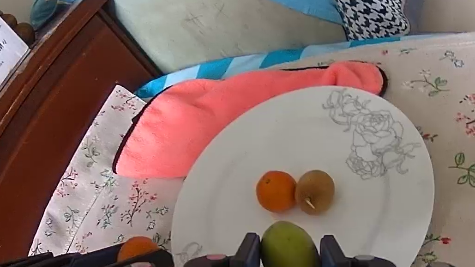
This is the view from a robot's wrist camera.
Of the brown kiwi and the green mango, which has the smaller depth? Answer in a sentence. The green mango is closest.
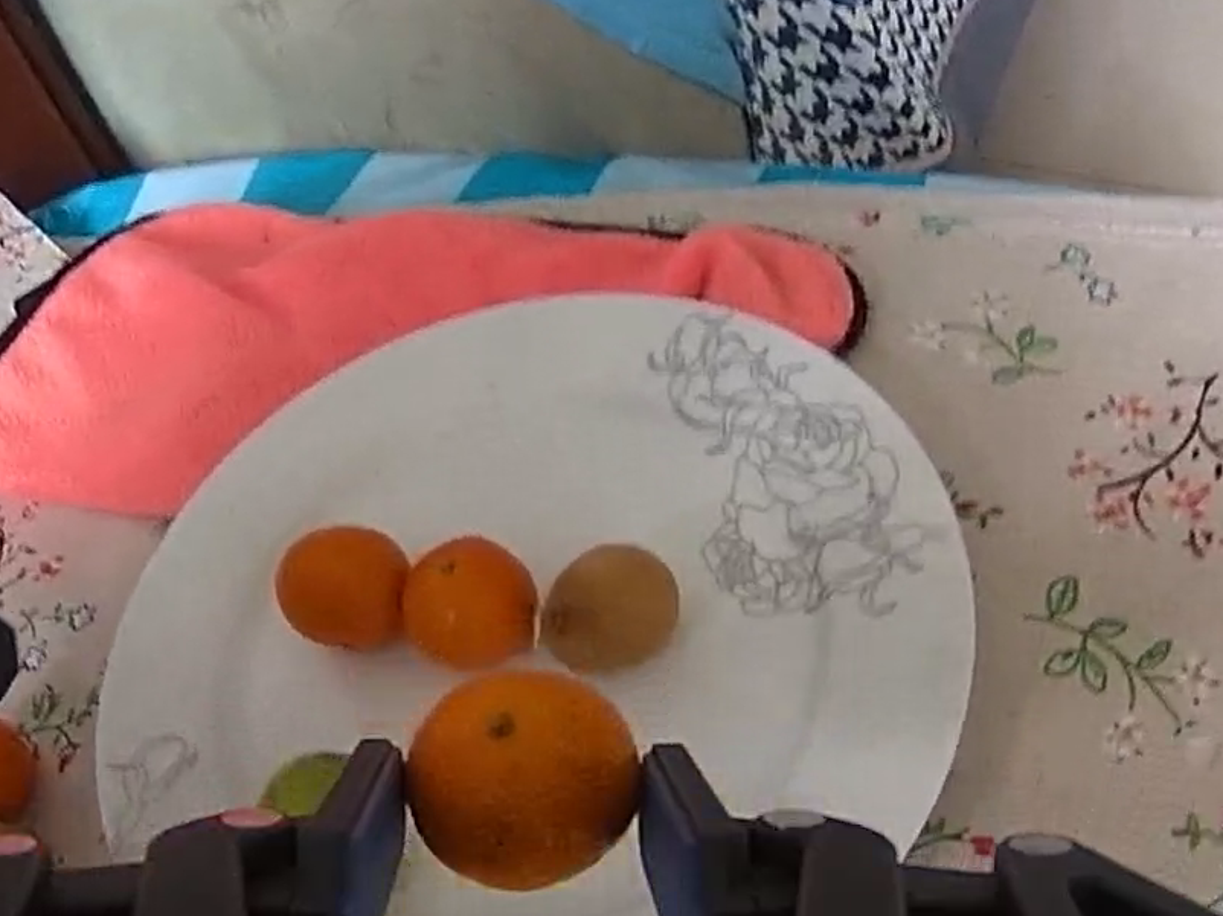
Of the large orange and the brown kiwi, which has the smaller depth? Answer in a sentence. The large orange is closest.
